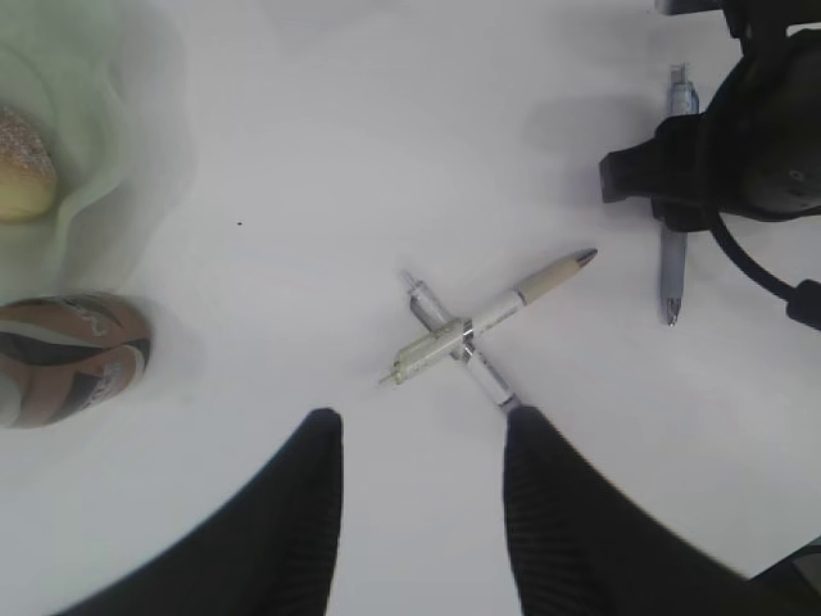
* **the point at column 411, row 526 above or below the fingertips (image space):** below
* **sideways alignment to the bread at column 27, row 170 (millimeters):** left 191
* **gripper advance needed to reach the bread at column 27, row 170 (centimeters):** 20.9
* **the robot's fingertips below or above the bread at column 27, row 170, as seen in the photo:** below
